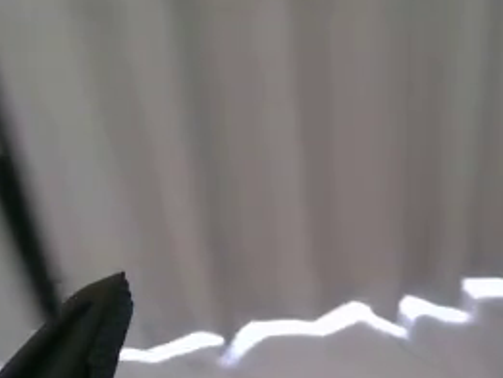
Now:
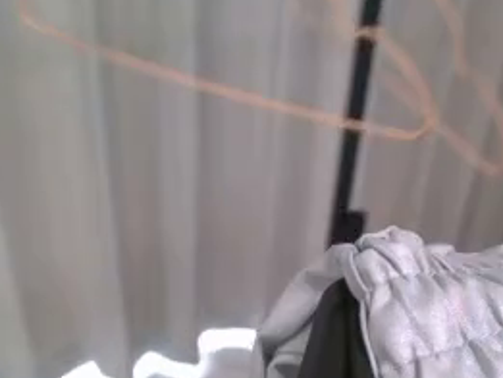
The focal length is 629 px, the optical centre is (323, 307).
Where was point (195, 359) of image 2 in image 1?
[460, 306]
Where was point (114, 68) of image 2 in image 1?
[410, 6]
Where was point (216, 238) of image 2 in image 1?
[491, 180]
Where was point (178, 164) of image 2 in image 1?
[460, 101]
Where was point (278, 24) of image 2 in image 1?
out of view
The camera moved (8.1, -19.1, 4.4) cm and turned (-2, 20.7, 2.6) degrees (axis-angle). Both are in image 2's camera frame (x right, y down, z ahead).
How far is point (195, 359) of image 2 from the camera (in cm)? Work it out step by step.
Same point in image 1: (460, 306)
Lens distortion: small
Corrected for the turn = (460, 306) rotated by (2, -20.7, -2.6) degrees = (229, 283)
Shift in y = 283 - 359 = -76 px
Pixels from centre = 283 - 307 = -24 px
Depth = (focal length * move down - pixels from centre * move ahead) / shift = (629 * (-19.1) - (-24) * 4.4) / (-76) = (-12013.9 - (-105.6)) / (-76) = -11908.3 / (-76) = 156.7 cm
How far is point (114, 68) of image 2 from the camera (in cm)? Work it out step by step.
Same point in image 1: (410, 6)
Lens distortion: small
Corrected for the turn = (410, 6) rotated by (2, -20.7, -2.6) degrees = (164, -26)
Shift in y = -26 - 68 = -94 px
Pixels from centre = -26 - 307 = -333 px
Depth = (focal length * move down - pixels from centre * move ahead) / shift = (629 * (-19.1) - (-333) * 4.4) / (-94) = (-12013.9 - (-1465.2)) / (-94) = -10548.7 / (-94) = 112.2 cm
